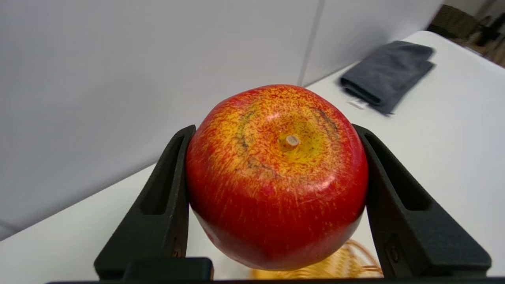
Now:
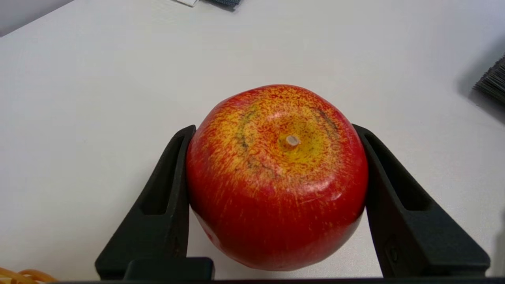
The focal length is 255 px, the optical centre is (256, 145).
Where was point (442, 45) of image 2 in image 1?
out of view
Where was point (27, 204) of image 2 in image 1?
hidden
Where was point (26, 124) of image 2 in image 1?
hidden
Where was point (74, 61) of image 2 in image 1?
hidden
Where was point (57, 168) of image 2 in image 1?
hidden
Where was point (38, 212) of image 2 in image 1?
hidden
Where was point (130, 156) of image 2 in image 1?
hidden
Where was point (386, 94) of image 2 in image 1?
[495, 193]
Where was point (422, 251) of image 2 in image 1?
on the gripper
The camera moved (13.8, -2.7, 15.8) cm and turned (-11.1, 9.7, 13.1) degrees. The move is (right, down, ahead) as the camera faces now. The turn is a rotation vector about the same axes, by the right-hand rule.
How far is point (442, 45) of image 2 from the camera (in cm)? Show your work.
Match in image 1: out of view, so can't triangulate
Depth by eye ≈ 25.7 cm
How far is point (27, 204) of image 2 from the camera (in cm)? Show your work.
Match in image 1: hidden, so can't triangulate
Depth by eye ≈ 15.3 cm
